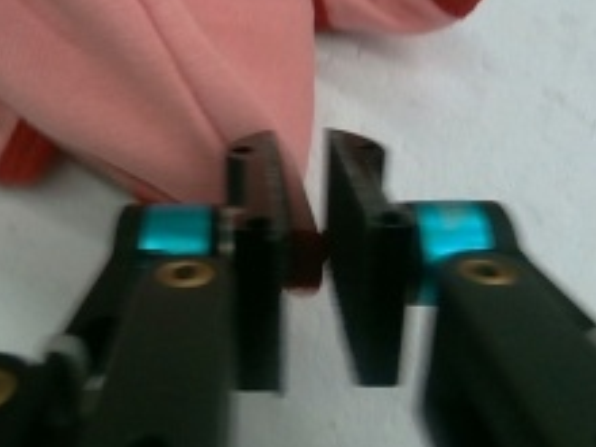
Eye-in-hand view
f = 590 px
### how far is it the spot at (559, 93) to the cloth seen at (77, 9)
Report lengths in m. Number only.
0.142

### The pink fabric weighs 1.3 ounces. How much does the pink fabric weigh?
1.3 ounces

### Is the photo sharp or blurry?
Blurry

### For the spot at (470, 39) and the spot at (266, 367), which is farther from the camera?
spot at (470, 39)

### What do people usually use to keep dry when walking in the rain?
An umbrella or raincoat

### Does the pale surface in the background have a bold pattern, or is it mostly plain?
Mostly plain

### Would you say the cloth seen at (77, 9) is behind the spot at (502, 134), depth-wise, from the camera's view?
no

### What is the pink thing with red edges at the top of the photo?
A piece of fabric, maybe clothing

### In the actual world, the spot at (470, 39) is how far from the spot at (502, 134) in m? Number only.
0.035

